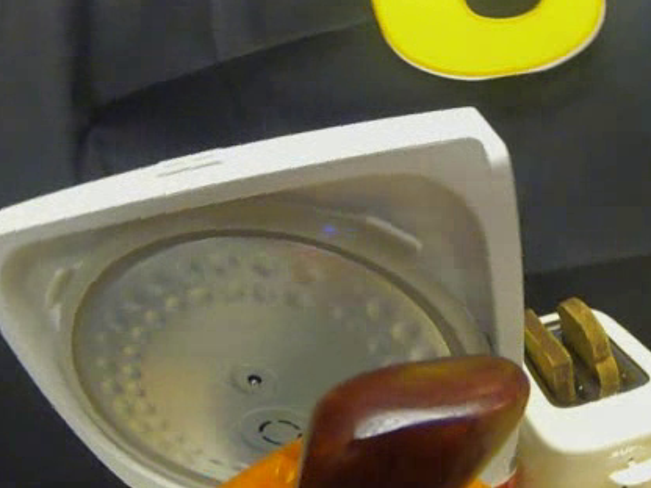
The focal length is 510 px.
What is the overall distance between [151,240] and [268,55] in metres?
0.537

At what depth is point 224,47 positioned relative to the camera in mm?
653

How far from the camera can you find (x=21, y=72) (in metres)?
0.654

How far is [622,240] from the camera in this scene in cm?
52.9

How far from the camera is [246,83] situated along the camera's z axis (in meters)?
0.659

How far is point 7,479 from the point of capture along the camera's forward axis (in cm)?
79.5

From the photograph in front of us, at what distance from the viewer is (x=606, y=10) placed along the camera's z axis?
46.5 cm

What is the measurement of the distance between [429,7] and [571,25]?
0.173m

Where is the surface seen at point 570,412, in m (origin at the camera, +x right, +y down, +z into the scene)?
(0.168, 0.134, 0.305)

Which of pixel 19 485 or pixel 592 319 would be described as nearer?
pixel 592 319

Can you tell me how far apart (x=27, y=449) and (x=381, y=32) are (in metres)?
1.001

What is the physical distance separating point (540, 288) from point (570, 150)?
19.3 centimetres

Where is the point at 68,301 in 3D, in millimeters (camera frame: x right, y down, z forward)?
(-114, 29, 202)

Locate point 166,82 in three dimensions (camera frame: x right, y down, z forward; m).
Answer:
(-0.238, -0.270, 0.691)

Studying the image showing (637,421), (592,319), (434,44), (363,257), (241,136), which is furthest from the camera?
(241,136)

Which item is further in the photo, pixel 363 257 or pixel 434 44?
pixel 434 44

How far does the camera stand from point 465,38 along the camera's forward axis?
0.534m

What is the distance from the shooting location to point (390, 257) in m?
0.179

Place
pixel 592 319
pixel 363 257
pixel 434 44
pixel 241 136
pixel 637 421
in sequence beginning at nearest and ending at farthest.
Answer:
pixel 363 257, pixel 637 421, pixel 592 319, pixel 434 44, pixel 241 136

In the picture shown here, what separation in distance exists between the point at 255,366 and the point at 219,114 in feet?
1.823

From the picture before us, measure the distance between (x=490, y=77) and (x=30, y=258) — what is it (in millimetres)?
526

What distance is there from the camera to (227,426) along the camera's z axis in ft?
0.748

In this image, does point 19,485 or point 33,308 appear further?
point 19,485
